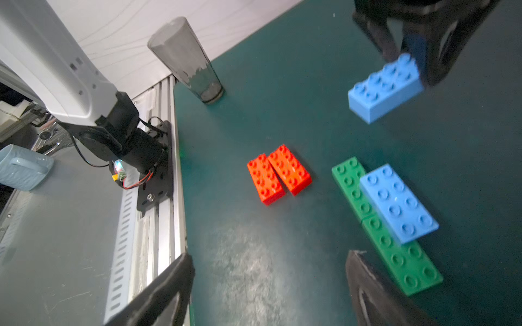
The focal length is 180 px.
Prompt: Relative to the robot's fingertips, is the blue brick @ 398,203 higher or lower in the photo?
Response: higher

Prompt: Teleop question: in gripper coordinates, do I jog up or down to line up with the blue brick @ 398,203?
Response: down

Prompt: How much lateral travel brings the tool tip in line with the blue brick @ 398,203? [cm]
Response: 12.9 cm to the right

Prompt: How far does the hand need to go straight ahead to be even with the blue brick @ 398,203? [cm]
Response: 7.8 cm

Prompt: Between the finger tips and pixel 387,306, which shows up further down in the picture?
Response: pixel 387,306

